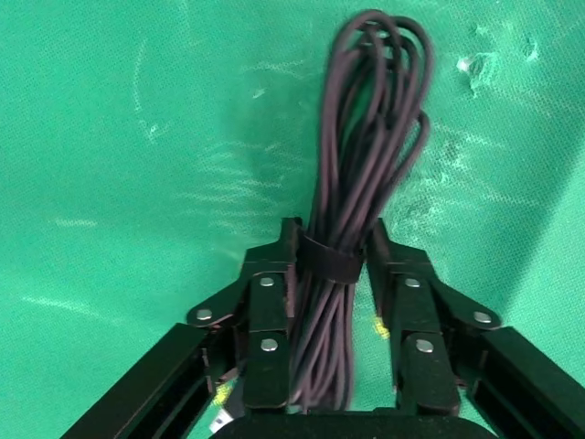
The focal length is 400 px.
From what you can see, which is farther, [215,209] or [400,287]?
[215,209]

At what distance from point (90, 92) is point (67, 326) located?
108mm

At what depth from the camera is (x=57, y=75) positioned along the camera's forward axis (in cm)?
16.8

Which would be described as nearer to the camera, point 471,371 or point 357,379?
point 471,371

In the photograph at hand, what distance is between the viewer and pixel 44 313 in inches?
7.53

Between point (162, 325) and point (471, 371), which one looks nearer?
point (471, 371)

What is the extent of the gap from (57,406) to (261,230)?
0.140 m

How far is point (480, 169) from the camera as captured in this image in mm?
151

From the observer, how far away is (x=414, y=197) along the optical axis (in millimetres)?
156

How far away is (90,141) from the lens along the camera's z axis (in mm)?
171

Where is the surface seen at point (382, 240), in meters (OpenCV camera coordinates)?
(0.032, 0.008, 0.141)

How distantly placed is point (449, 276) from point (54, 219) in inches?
6.83

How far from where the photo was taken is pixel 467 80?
14.6 cm

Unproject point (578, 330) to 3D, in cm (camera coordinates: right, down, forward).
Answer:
(12.0, 4.7, 16.0)

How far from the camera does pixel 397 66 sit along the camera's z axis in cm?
13.7

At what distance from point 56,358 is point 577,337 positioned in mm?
237

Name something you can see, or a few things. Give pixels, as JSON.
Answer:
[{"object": "data cable", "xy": [352, 229]}]

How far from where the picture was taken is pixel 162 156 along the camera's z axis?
169 millimetres
